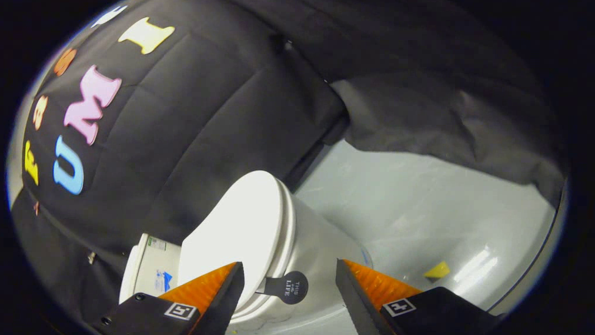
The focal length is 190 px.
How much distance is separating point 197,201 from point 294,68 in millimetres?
868

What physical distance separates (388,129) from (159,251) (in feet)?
3.477

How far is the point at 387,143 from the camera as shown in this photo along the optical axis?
789mm

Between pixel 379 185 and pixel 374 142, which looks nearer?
pixel 379 185

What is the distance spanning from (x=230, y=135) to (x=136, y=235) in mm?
898

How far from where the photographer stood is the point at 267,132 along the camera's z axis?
83.9cm

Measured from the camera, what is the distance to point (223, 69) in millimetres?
634

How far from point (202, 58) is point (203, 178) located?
621 mm

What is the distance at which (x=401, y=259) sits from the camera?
0.423m

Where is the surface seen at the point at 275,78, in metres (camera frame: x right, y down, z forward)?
(-0.092, -0.452, 0.739)

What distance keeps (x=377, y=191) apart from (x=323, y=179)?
301mm

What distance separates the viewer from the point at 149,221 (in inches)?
29.49

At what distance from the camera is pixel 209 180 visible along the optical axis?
820 millimetres

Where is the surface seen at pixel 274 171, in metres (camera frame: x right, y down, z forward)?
(-0.116, 0.020, 0.942)

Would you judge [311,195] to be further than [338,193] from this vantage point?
Yes

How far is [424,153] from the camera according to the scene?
645mm

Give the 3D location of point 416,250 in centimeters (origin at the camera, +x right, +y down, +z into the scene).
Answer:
(34.9, 26.5, 41.4)

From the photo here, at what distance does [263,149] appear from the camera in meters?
0.866

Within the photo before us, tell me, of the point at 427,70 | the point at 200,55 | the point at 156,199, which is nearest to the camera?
the point at 427,70

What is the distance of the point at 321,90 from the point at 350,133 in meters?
0.301

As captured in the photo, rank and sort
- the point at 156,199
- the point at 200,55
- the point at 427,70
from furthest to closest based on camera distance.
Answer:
1. the point at 156,199
2. the point at 200,55
3. the point at 427,70

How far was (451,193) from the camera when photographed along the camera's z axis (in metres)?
0.447

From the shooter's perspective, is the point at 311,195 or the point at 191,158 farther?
the point at 311,195
